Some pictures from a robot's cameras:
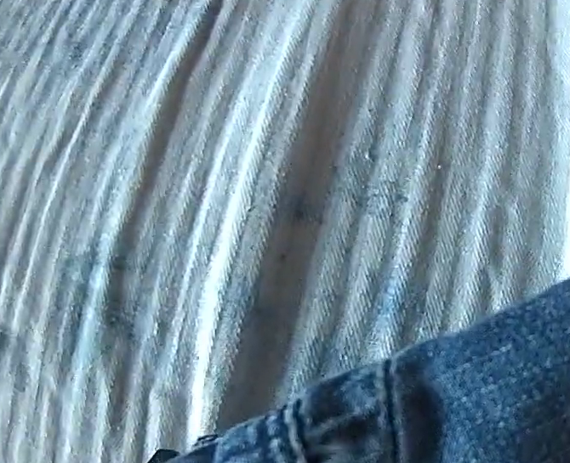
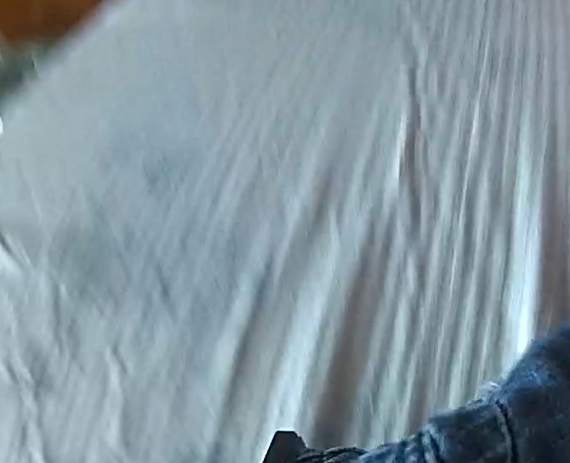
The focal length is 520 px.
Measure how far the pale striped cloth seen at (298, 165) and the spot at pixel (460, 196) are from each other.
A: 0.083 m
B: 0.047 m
A
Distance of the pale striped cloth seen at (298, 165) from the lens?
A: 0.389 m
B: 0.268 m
B
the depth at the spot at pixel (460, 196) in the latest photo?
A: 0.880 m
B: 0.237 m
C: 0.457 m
B
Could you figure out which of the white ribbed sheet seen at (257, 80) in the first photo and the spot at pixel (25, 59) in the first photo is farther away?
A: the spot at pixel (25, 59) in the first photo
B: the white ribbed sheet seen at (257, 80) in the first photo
A
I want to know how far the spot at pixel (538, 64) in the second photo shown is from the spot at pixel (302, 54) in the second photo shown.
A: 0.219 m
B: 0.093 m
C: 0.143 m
C
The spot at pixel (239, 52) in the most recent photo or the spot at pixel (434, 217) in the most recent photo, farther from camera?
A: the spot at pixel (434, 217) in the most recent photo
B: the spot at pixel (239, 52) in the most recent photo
B
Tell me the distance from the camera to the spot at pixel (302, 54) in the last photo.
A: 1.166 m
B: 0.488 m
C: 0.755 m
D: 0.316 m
D
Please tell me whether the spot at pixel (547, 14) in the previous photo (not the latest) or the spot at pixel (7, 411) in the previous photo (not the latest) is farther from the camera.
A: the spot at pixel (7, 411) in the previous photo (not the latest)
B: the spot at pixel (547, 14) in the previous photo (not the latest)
B
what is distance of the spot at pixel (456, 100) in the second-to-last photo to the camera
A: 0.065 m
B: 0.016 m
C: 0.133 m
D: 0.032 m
C
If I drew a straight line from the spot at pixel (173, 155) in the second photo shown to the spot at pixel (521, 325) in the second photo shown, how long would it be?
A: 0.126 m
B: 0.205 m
B
